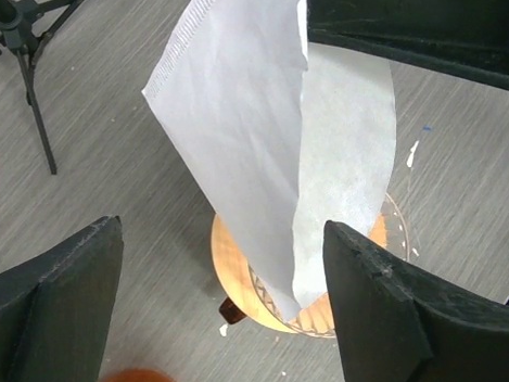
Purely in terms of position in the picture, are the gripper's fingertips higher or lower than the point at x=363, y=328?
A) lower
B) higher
B

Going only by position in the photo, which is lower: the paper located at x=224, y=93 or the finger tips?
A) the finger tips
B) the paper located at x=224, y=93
A

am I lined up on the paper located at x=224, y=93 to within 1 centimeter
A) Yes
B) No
B

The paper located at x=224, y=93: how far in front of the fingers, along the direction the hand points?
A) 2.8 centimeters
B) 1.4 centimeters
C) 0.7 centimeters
A

